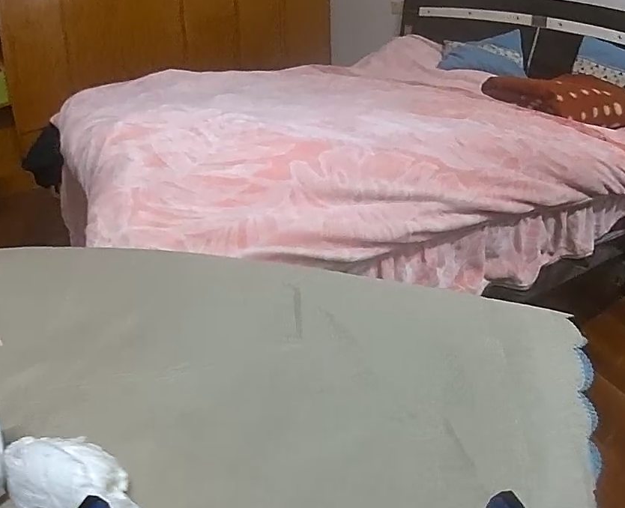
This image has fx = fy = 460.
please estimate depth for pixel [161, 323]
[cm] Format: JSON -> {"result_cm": 29}
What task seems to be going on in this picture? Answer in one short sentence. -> It isn't clear, but the gripper seems to be working over the greyish surface near a crumpled white item.
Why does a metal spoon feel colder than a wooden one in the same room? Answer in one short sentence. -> Metal conducts heat away from your hand faster than wood does.
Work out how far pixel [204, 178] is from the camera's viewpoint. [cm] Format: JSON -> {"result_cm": 56}
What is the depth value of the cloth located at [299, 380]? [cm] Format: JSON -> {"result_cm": 24}
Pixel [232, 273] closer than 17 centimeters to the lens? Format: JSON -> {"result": false}
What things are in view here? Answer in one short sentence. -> There is a bed with a pink cover, some pillows, a wooden panel behind it, a greyish board-like surface with a blue scalloped edge, and a crumpled white item.
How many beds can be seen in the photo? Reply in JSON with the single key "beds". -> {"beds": 1}
